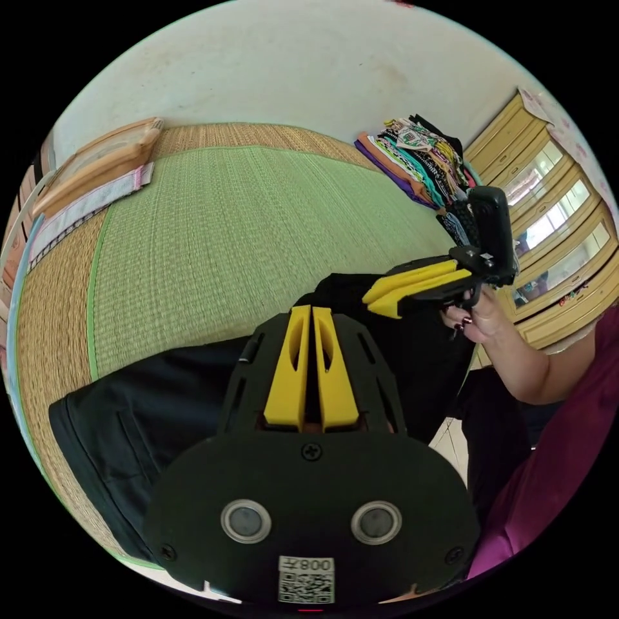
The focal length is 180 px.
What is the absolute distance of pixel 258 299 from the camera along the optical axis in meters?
0.24

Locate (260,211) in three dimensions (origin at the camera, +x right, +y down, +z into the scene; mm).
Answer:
(-99, -197, 301)

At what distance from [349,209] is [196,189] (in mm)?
359

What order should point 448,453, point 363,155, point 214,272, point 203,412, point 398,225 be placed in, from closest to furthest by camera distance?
point 203,412
point 214,272
point 398,225
point 363,155
point 448,453

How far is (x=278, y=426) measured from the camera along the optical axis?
61mm

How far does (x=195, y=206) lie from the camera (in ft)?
0.83

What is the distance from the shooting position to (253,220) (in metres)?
0.29

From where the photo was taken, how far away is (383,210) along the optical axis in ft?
1.66

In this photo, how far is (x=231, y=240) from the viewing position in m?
0.26

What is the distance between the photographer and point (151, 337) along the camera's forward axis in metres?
0.17

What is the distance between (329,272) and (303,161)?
0.43 m

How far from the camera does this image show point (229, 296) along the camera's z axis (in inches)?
8.83

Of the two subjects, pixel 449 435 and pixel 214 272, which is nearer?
pixel 214 272

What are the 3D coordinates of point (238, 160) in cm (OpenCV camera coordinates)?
(-19.0, -39.9, 34.1)

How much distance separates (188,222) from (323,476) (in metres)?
0.35

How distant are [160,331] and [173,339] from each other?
0.02m

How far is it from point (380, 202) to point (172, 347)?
2.218ft

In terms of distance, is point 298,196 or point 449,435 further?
point 449,435

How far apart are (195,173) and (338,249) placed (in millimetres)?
371

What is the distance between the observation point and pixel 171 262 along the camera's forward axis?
205mm

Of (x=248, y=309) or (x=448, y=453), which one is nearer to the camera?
(x=248, y=309)

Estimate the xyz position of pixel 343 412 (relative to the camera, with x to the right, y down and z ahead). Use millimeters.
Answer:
(12, 37, 64)

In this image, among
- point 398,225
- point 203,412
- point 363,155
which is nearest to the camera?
point 203,412
